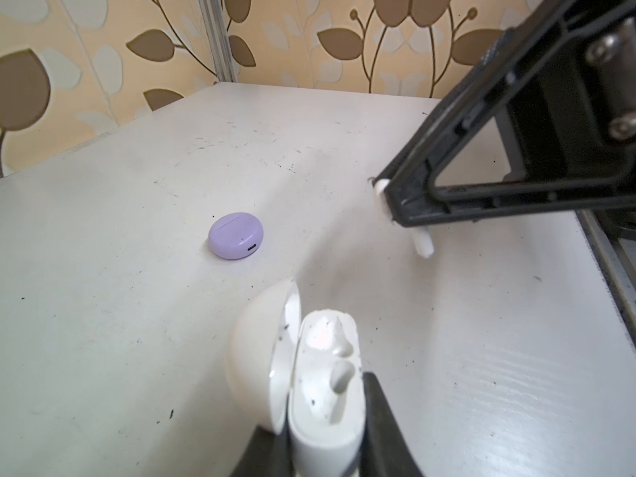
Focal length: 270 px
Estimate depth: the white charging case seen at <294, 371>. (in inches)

2.9 in.

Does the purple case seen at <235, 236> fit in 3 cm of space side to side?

No.

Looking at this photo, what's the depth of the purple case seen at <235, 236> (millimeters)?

243 mm.

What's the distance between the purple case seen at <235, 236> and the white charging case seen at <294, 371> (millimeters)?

188 mm.

